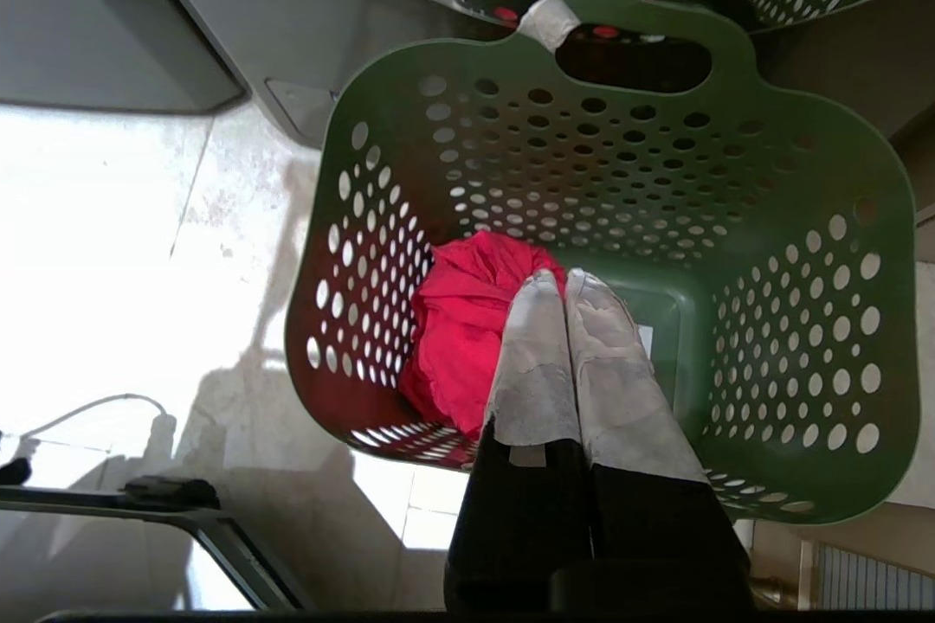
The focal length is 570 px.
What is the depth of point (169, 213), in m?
0.67
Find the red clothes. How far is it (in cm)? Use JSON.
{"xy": [458, 337], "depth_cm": 55.0}
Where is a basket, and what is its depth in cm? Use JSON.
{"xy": [609, 164], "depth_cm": 47.7}
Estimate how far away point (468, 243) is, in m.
0.56
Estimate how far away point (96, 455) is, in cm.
60.6
